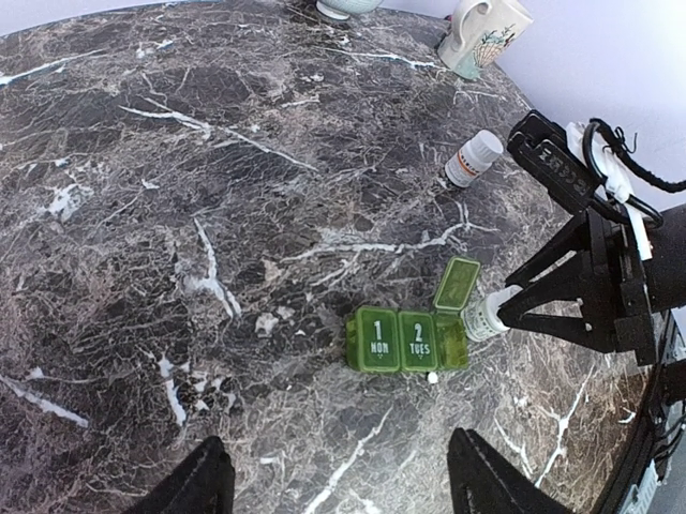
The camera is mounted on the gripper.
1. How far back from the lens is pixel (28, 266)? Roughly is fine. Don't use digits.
seventeen centimetres
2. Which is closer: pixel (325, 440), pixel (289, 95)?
pixel (325, 440)
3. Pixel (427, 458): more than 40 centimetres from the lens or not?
nope
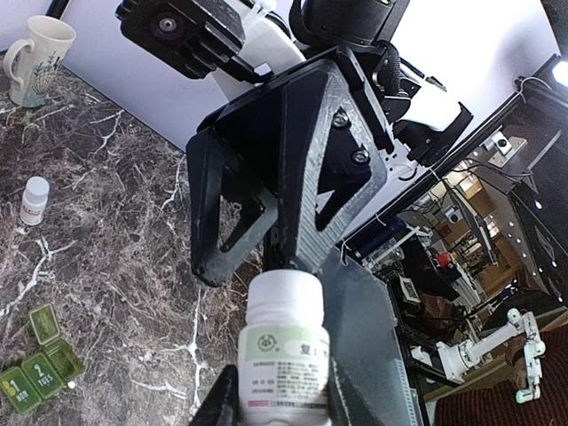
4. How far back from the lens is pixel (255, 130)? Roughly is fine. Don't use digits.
fifteen centimetres
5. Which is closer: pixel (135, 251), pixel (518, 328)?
pixel (135, 251)
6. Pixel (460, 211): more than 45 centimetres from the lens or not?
yep
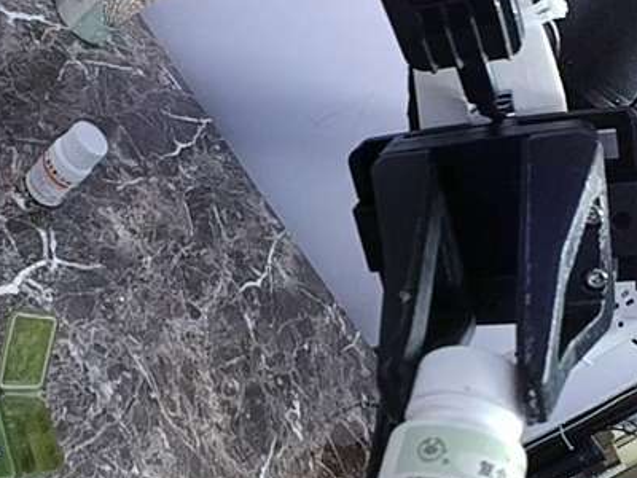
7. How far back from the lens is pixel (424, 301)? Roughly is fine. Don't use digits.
thirteen centimetres
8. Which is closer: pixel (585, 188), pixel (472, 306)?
pixel (585, 188)
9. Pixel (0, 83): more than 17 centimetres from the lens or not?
yep
